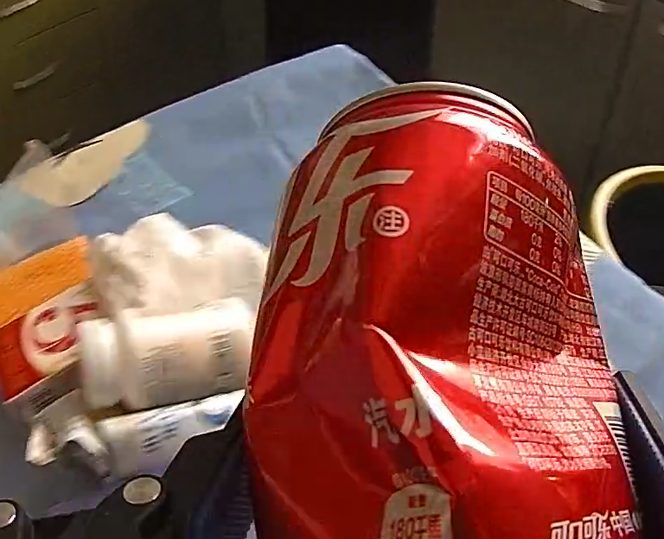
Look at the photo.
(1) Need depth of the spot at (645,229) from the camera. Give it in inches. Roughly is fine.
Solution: 19 inches.
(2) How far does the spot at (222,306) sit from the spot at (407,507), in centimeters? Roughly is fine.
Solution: 19 centimeters.
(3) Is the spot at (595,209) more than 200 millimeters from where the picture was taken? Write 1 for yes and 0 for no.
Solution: 1
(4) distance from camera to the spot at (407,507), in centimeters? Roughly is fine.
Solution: 7 centimeters.
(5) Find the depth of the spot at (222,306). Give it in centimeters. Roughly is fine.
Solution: 25 centimeters.
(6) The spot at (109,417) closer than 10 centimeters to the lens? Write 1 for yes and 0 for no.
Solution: 0
